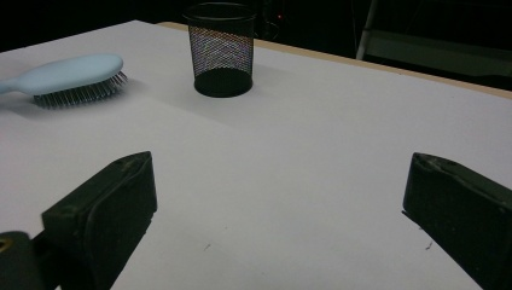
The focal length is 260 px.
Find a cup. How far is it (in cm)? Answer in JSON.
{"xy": [221, 21], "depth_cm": 28.4}
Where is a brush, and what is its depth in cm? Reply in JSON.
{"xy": [77, 81], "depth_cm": 30.4}
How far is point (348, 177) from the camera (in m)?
0.24
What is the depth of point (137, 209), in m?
0.07
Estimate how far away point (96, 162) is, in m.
0.24
